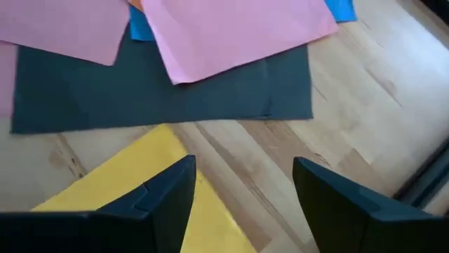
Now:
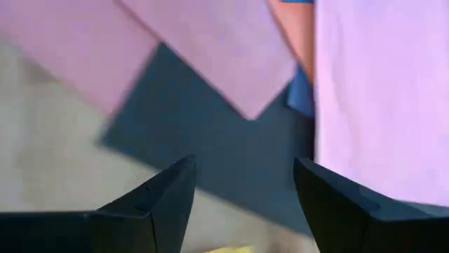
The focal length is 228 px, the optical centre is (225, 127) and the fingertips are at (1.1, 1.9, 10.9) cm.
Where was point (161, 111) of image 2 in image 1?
[44, 91]
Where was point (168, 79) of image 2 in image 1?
[37, 66]
